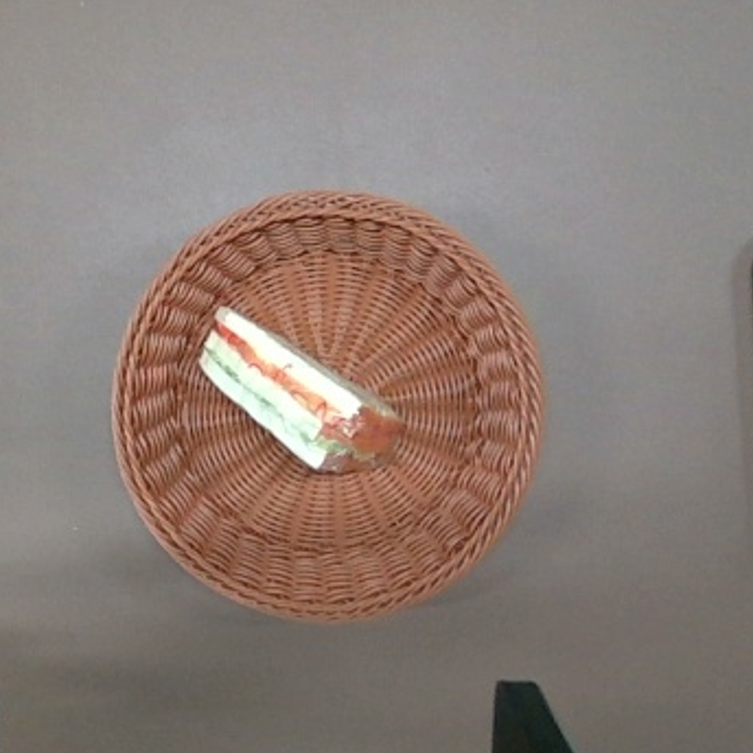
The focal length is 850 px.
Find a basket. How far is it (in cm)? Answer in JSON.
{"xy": [452, 314], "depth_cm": 60.0}
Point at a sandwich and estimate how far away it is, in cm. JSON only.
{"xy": [292, 390], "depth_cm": 52.3}
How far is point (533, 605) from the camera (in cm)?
64.6
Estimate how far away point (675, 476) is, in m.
0.636
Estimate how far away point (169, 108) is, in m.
0.609
